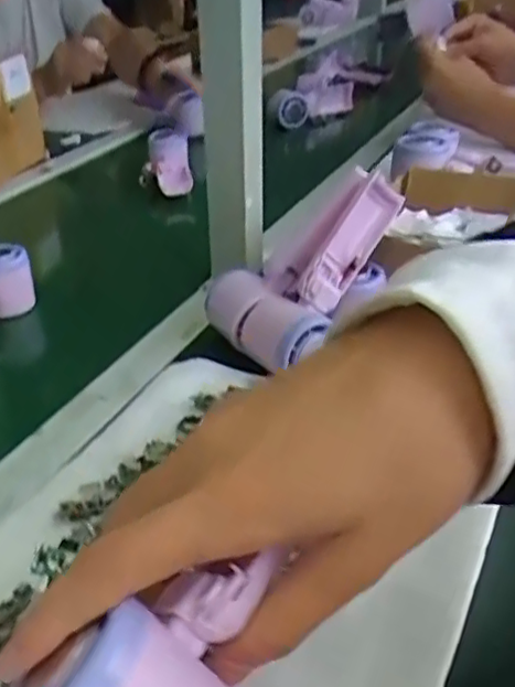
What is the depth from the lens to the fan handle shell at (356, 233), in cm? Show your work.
Edges: (390, 184), (309, 306)
Physical size across the line of sight ≈ 11.1 cm
Size in pixels = √((390 − 309)² + (306 − 184)²) = 146 px
Focal length ≈ 670 px
Distance from the camera = focal length × physical size / size in pixels = 670 × 11.1 / 146 = 50.9 cm
